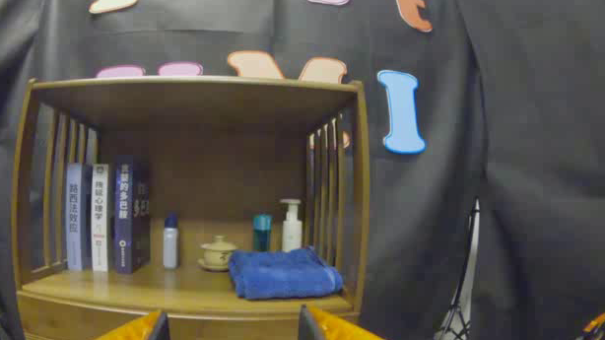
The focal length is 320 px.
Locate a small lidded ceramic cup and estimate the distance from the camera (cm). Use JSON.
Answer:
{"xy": [218, 252], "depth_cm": 63.0}

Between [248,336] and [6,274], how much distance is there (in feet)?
2.324

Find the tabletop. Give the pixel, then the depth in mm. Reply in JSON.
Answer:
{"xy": [149, 287], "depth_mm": 467}

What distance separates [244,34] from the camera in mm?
877

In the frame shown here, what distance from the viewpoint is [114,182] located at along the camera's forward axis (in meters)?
0.575

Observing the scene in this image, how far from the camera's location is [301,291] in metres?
0.476

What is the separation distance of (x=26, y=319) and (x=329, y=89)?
65.2cm

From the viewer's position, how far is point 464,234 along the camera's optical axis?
1055 mm

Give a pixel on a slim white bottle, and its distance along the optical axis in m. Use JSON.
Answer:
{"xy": [170, 241], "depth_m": 0.628}

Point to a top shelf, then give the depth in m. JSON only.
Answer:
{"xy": [193, 92], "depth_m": 0.501}

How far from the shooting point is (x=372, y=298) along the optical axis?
91.1 cm

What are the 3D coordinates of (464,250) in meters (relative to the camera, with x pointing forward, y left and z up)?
(1.073, -0.627, -0.325)

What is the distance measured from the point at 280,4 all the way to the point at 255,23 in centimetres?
13.3

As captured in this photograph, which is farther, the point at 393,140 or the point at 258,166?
the point at 393,140

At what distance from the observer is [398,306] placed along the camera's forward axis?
3.131 ft

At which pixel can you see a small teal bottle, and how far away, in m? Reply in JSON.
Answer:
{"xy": [262, 232], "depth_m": 0.699}

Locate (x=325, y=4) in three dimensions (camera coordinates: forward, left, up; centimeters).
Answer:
(97.4, -11.1, 64.9)

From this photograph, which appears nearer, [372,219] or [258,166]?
[258,166]

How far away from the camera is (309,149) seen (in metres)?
0.816

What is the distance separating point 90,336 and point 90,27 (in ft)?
3.149

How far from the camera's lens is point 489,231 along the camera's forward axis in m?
1.055

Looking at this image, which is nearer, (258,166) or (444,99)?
(258,166)

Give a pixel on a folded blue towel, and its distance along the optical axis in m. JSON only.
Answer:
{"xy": [284, 273], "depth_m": 0.488}
